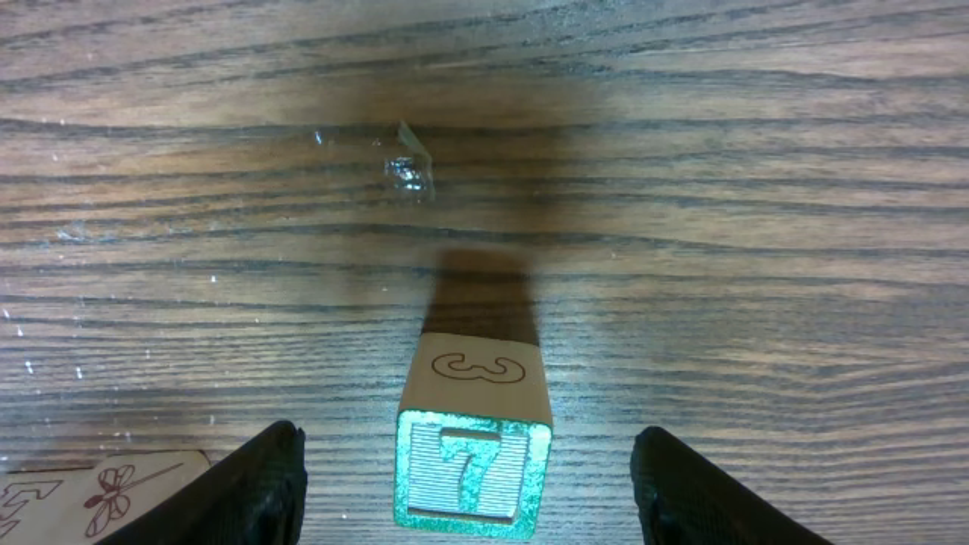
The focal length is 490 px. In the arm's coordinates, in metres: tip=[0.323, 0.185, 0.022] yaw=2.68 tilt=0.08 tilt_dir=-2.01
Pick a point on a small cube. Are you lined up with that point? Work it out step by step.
Small cube: pixel (476, 409)
Going straight down, the gripper lands at: (479, 451)
Error right in the picture: about -0.001 m
Error up in the picture: about 0.008 m
Picture right, in the arm's axes = (cos(yaw), sin(yaw)) = (cos(2.68), sin(2.68)) = (-0.895, 0.445)
Picture up, in the arm's axes = (-sin(yaw), cos(yaw)) = (-0.445, -0.895)
Move = error right * picture right + error up * picture up = -0.001 * (-0.895, 0.445) + 0.008 * (-0.445, -0.895) = (-0.003, -0.008) m
New position = tip + move = (0.323, 0.185) + (-0.003, -0.008) = (0.320, 0.177) m
Distance to move = sqrt((-0.003)^2 + (-0.008)^2) = 0.009 m
Lined up (within 0.02 m)? 0.009 < 0.02, so yes
